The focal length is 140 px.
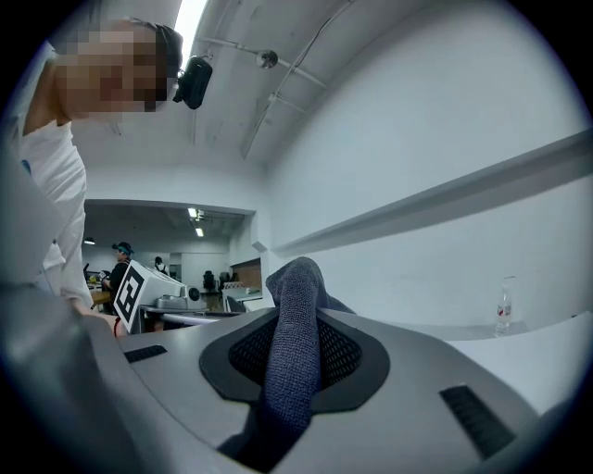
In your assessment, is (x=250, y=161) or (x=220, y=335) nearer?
(x=220, y=335)

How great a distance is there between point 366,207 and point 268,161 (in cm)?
232.6

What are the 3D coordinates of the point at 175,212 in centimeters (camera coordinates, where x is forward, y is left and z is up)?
(348.3, 377.2, 81.3)

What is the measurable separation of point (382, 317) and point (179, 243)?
5109 mm

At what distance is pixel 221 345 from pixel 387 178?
3.214ft

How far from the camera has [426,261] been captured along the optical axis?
2.118 feet

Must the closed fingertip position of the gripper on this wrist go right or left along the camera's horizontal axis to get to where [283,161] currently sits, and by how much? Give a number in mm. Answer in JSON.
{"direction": "left", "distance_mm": 196}

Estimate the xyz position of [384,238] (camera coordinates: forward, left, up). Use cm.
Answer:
(90.1, -61.2, 0.2)

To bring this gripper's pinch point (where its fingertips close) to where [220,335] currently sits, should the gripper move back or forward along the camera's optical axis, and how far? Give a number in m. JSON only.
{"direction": "back", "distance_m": 0.045}

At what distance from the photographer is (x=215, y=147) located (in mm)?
2109

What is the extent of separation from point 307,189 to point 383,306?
4.180ft

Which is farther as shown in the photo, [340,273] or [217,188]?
[217,188]

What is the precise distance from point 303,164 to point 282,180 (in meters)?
0.542

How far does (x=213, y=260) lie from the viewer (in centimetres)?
408.1

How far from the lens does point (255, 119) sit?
5.730 ft

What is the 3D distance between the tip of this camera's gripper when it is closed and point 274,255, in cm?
216.5

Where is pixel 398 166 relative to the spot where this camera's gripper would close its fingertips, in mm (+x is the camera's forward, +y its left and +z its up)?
(550, -596, 476)

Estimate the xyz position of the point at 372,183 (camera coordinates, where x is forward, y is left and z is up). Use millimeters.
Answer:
(811, -489, 357)

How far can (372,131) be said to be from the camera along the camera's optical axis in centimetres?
77.2

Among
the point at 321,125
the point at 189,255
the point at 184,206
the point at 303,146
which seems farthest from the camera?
the point at 189,255

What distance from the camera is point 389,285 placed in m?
0.834

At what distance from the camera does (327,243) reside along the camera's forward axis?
4.550 ft

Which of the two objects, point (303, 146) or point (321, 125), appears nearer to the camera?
point (321, 125)

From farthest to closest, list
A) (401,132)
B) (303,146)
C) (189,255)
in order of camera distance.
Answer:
(189,255) → (303,146) → (401,132)

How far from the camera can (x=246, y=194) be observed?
89.32 inches

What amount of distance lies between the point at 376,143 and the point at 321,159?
1.876 feet

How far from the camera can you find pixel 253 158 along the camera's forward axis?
2.424 metres
